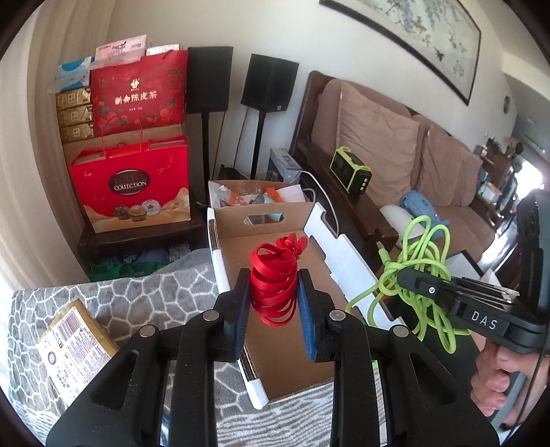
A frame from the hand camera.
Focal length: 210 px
Q: Please give distance of the point at (305, 383) from the point at (448, 262). Measure in centimeters.
A: 41.9
Q: How much farther off is the point at (327, 73) than the point at (305, 383), in centimeters?
A: 65.4
Q: Camera distance of the point at (326, 239), in centimeters?
A: 32.8
Q: If I'm looking through this camera, how far away is the point at (448, 262), in centimeters?
A: 36.4
Q: Which has the larger distance to the camera, the point at (131, 142) or the point at (213, 316)?
A: point at (131, 142)
Q: At what distance from the camera does the point at (119, 98) appear, in centimeters?
A: 36.9
